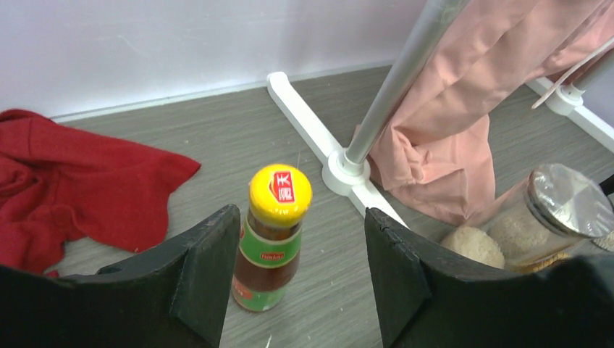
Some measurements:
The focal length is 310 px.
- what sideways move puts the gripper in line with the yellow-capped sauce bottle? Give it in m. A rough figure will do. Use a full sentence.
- The lateral shift required before the jaws line up with the yellow-capped sauce bottle is 0.01 meters left.
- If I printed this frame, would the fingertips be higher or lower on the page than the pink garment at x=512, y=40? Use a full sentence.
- In the frame, the fingertips appear lower than the pink garment at x=512, y=40.
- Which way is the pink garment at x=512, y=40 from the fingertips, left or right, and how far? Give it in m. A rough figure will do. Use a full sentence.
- The sideways correction needed to align the end effector with the pink garment is 0.16 meters right.
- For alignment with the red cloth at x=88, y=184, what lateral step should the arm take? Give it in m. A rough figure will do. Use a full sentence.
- Seen from the wrist camera, the red cloth is offset from the fingertips by 0.22 meters left.
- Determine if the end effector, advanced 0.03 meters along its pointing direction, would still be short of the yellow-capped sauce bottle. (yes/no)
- no
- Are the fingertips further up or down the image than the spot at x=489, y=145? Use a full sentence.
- In the image, the fingertips appear further down.
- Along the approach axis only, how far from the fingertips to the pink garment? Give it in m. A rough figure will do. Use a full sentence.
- Along the tool axis, the pink garment sits beyond the tool tip by 0.15 meters.
